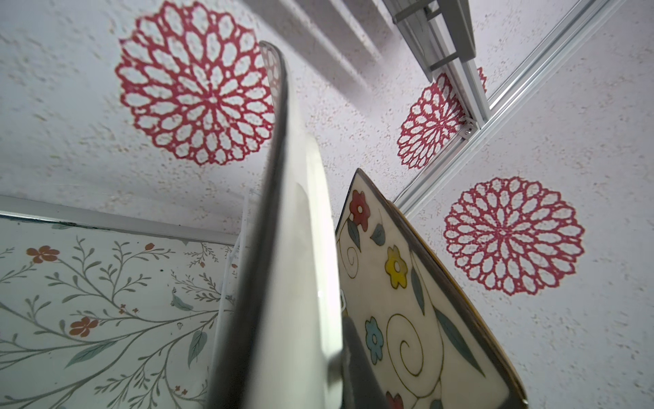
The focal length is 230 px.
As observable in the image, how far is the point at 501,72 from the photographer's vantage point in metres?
0.45

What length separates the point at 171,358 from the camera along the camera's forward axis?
0.692ft

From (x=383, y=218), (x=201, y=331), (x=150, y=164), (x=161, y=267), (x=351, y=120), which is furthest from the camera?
(x=351, y=120)

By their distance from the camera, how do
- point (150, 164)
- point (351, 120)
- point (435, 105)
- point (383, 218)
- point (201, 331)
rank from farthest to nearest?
1. point (435, 105)
2. point (351, 120)
3. point (150, 164)
4. point (201, 331)
5. point (383, 218)

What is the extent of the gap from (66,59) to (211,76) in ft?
0.38

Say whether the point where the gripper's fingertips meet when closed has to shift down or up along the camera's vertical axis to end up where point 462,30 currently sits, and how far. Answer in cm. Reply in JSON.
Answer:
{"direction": "up", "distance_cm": 18.6}

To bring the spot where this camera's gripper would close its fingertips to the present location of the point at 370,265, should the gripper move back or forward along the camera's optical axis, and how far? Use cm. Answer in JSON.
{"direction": "forward", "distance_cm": 14.2}

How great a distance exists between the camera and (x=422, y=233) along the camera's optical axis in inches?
21.35

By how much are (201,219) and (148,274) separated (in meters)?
0.12

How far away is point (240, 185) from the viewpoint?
36.1cm

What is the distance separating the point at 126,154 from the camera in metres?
0.27

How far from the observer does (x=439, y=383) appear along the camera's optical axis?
0.14 meters

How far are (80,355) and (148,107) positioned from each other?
0.22 metres

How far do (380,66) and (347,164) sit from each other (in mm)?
159

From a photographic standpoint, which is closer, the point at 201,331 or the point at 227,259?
the point at 201,331

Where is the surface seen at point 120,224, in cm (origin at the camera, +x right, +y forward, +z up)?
(-24.6, 27.5, -2.9)

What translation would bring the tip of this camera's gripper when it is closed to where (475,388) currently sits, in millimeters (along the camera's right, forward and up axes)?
(79, 24, -41)

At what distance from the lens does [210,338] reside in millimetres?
244

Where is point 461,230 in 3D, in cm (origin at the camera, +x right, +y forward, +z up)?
(29.2, 49.1, -6.3)

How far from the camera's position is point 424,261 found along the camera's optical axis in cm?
15.2

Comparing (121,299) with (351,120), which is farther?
(351,120)

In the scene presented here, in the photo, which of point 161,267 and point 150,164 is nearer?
point 161,267

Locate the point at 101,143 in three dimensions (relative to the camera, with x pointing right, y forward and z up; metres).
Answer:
(-0.246, 0.251, 0.057)

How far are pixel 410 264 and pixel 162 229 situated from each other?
31.5cm

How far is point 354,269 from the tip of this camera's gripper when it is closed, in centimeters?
17.8

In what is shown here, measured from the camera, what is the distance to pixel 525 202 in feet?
1.41

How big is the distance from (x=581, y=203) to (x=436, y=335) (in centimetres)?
42.8
